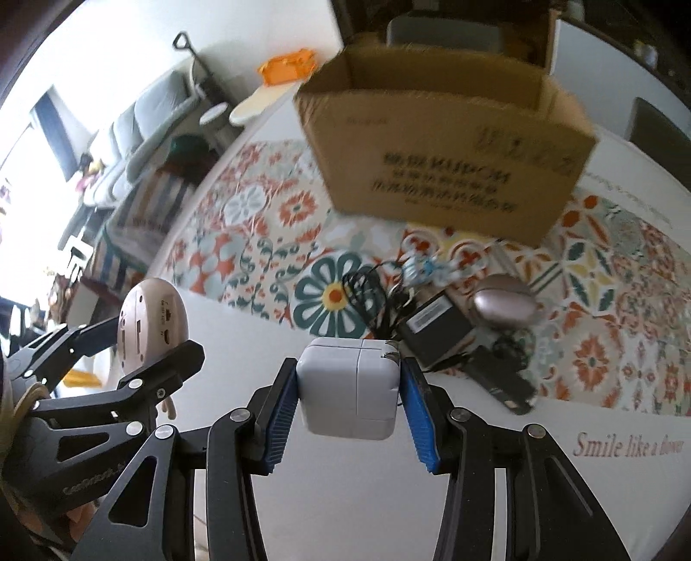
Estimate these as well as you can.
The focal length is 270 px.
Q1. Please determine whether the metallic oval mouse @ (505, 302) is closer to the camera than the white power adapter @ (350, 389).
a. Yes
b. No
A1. b. No

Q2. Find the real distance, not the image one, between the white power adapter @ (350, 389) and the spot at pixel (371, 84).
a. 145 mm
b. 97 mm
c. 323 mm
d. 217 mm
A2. c. 323 mm

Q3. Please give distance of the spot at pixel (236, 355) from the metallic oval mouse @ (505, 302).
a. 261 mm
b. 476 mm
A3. a. 261 mm

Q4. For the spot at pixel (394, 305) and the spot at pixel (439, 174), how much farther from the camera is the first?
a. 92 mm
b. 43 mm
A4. b. 43 mm

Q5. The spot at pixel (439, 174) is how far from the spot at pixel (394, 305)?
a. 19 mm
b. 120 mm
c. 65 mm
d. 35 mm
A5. b. 120 mm

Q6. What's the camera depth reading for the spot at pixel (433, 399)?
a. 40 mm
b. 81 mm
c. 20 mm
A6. b. 81 mm

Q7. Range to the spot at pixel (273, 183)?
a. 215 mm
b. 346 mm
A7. b. 346 mm

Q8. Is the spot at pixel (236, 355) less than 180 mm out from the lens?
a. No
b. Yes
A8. a. No

